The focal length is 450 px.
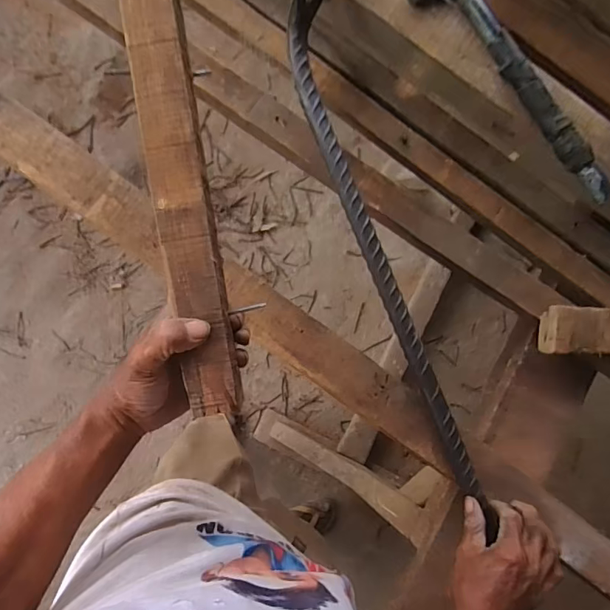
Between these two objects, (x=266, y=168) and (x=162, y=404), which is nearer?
(x=162, y=404)

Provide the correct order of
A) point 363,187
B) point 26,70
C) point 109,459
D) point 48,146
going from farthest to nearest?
point 26,70 → point 363,187 → point 48,146 → point 109,459

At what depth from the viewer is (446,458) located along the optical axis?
54.0 centimetres

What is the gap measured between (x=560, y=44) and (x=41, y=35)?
1.349 metres

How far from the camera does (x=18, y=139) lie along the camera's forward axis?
532 millimetres

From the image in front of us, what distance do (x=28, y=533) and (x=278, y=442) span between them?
968 millimetres

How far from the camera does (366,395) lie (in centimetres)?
55.0

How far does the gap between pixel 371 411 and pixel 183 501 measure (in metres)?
0.255

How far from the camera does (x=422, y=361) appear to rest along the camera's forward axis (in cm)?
53.6

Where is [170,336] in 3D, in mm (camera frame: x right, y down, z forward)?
(-100, 26, 330)

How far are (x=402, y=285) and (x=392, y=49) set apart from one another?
87.8 cm

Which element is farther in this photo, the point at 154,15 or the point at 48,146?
the point at 48,146

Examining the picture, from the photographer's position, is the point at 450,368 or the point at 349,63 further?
the point at 450,368

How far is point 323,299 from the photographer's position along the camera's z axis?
139.7 cm

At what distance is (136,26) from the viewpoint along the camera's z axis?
36.7 centimetres

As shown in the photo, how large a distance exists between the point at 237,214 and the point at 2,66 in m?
0.758

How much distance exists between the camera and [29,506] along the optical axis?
30.7cm

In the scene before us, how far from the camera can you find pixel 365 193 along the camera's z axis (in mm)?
615

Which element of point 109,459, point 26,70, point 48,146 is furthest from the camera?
point 26,70

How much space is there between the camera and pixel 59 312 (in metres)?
1.266

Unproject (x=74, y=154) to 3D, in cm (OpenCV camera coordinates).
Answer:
(-26.9, -16.9, 54.1)

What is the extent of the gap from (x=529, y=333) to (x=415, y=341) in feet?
0.720

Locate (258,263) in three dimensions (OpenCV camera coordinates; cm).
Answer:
(-14.2, -11.1, 137.8)
